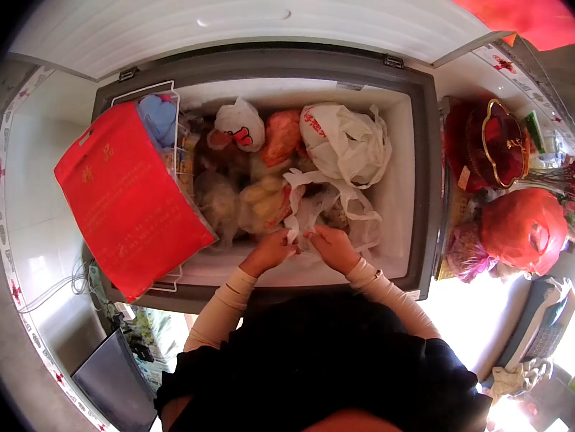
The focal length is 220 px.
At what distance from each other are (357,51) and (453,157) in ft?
1.78

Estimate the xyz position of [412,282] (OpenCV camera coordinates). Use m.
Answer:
(0.288, 0.155, 0.437)

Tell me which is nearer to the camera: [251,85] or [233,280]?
[233,280]

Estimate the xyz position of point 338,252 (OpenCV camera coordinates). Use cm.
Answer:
(8.4, 6.0, 35.6)

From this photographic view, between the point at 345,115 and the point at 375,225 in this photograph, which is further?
the point at 375,225

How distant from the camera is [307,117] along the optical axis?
1.592 ft

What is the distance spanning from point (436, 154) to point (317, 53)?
0.32 metres

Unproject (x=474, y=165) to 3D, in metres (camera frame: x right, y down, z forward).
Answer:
(0.565, -0.159, 0.481)

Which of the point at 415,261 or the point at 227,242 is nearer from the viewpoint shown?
the point at 415,261

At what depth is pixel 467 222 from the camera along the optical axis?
543mm

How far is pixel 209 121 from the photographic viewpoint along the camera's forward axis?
607mm

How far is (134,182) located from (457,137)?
3.203 ft

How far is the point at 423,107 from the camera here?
371 millimetres

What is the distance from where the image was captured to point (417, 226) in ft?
1.37

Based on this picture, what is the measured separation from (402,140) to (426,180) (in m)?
0.12

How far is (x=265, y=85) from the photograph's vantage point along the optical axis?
42.1cm

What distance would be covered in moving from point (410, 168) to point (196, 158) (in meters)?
0.60

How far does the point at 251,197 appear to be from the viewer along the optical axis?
2.155 ft

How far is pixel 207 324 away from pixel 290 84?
495mm

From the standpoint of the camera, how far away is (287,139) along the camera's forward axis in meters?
0.53

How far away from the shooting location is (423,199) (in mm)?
404
